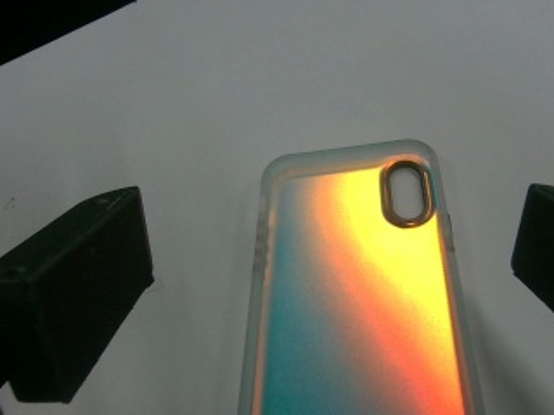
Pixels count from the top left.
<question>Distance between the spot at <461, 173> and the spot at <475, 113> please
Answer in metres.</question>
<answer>0.04 m</answer>
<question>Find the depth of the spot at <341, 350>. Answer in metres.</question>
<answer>0.13 m</answer>
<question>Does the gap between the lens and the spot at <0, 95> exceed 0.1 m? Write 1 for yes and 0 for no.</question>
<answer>1</answer>
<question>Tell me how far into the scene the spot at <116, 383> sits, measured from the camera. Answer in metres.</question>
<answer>0.14 m</answer>
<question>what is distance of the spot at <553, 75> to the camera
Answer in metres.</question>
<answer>0.17 m</answer>
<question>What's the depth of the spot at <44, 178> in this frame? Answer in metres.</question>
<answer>0.22 m</answer>
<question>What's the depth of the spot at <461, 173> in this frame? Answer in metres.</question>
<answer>0.15 m</answer>
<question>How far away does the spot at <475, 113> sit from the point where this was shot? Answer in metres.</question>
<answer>0.17 m</answer>
